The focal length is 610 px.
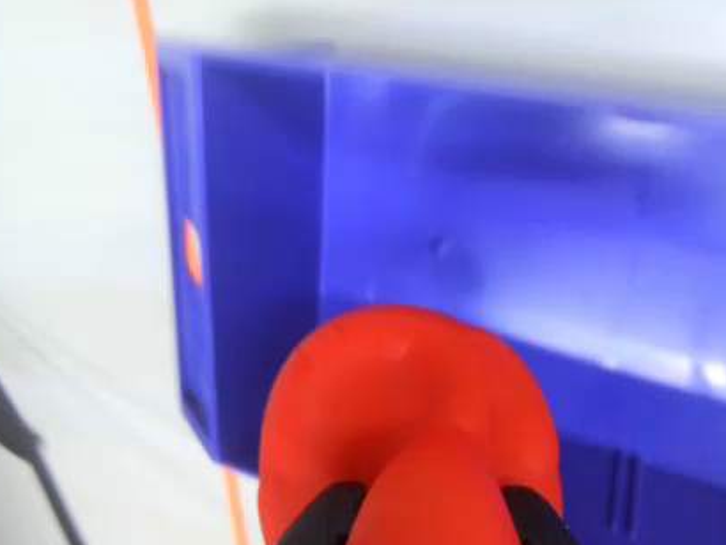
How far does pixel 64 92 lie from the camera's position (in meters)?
0.259

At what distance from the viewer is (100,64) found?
0.249 metres

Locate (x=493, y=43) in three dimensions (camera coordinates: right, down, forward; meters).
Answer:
(0.038, -0.067, 0.184)

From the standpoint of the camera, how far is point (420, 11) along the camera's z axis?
191 millimetres

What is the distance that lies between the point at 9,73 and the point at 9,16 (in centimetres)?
2.2

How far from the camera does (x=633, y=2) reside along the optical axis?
0.549 feet

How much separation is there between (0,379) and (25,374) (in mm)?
20

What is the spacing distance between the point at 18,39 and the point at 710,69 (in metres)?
0.256

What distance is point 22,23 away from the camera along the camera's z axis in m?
0.261

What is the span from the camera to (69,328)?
286 mm

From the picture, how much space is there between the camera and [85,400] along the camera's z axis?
0.292m

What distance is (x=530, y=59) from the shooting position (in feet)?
0.591

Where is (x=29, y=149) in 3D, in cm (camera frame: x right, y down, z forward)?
(-14.3, -5.2, 27.4)

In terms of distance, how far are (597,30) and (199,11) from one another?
0.441ft

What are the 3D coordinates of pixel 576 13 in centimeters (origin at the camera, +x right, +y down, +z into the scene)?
(5.9, -7.1, 17.4)

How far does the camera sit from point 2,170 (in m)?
0.284
